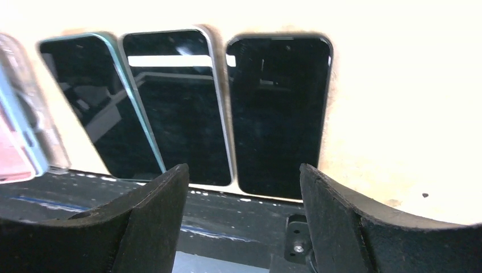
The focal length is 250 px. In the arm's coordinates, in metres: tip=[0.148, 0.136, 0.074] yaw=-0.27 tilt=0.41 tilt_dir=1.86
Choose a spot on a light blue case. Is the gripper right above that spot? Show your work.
Light blue case: at (9, 99)
Where the gripper would land: (260, 136)
Offset right in the picture: about -0.235 m
Offset up in the picture: about 0.020 m
Picture right, in the arm's axes = (cos(yaw), sin(yaw)) = (cos(-0.27), sin(-0.27)) = (0.964, -0.267)
Picture up, in the arm's axes = (-sin(yaw), cos(yaw)) = (0.267, 0.964)
Move = offset right * picture right + offset up * picture up = -0.235 * (0.964, -0.267) + 0.020 * (0.267, 0.964) = (-0.221, 0.082) m
Target = tip + move = (0.148, 0.136) + (-0.221, 0.082) = (-0.073, 0.218) m
Distance to move = sqrt((-0.221)^2 + 0.082^2) = 0.236 m
Lined up (within 0.02 m)? 0.236 >= 0.02, so no
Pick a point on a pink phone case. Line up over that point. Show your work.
Pink phone case: at (17, 170)
Where the gripper would land: (260, 136)
Offset right in the picture: about -0.262 m
Offset up in the picture: about -0.060 m
Picture right, in the arm's axes = (cos(yaw), sin(yaw)) = (cos(-0.27), sin(-0.27)) = (0.964, -0.267)
Picture up, in the arm's axes = (-sin(yaw), cos(yaw)) = (0.267, 0.964)
Move = offset right * picture right + offset up * picture up = -0.262 * (0.964, -0.267) + (-0.060) * (0.267, 0.964) = (-0.269, 0.012) m
Target = tip + move = (0.148, 0.136) + (-0.269, 0.012) = (-0.121, 0.148) m
Distance to move = sqrt((-0.269)^2 + 0.012^2) = 0.269 m
Already lined up (within 0.02 m)? 0.269 >= 0.02, so no
